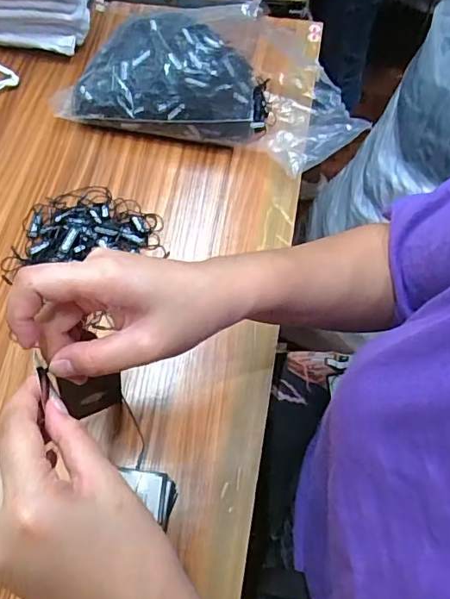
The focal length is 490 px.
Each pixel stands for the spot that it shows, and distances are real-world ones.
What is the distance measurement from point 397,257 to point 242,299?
5.90 inches

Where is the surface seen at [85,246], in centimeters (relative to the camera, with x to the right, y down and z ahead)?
(-13.8, -5.2, 46.8)

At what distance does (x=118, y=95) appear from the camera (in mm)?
522

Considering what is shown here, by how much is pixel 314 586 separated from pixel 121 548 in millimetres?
268

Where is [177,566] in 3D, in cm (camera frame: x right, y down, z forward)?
(-2.2, 11.7, 21.8)

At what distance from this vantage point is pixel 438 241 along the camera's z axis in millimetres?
342

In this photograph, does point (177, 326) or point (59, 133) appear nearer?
point (177, 326)

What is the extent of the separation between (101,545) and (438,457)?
16.4 centimetres

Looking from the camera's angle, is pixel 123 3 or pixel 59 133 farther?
pixel 123 3

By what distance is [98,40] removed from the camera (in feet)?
2.080

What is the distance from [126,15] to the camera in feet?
2.104

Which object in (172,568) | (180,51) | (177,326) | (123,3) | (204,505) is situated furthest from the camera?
(123,3)

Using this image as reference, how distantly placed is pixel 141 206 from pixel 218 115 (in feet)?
0.410

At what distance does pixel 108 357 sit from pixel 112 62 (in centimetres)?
40.9

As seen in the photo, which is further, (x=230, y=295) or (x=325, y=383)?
(x=325, y=383)

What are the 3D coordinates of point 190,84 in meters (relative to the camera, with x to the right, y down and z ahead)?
(-0.038, -0.222, 0.506)

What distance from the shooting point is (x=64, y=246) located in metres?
0.458

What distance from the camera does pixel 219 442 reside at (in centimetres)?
42.1

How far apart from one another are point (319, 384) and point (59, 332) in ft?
1.069

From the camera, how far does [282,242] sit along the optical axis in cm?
51.1

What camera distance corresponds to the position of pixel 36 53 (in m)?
0.591

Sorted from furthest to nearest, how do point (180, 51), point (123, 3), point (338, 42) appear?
point (338, 42) → point (123, 3) → point (180, 51)

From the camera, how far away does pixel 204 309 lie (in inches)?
10.58
